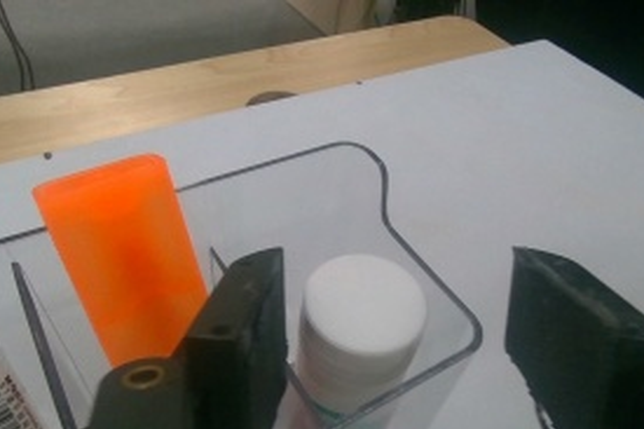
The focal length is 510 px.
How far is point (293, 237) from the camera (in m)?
0.148
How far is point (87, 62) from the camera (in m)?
1.543
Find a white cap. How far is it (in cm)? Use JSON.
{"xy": [361, 319], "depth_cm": 9.9}
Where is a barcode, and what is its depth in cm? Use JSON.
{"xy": [5, 420], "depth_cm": 9.8}
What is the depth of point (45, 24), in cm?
167.0
